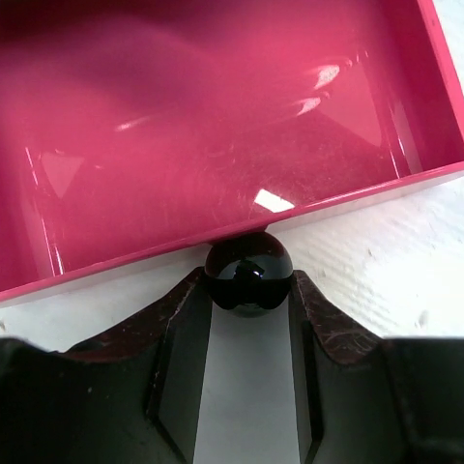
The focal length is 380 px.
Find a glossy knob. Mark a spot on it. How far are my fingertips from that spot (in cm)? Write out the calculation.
Where the fingertips would meet: at (250, 278), depth ~ 14.9 cm
Glossy knob: at (248, 268), depth ~ 11.9 cm
Ahead = object depth - fingertip depth = 11.9 - 14.9 = -3.0 cm
Right of the fingertips ~ 0.1 cm
Down from the fingertips ~ -0.7 cm
Total distance = sqrt(ahead**2 + right**2 + down**2) = sqrt((-3.0)**2 + 0.1**2 + (-0.7)**2) = 3.1 cm
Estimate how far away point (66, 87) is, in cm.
16.6
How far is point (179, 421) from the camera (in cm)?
9.6
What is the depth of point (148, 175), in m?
0.160
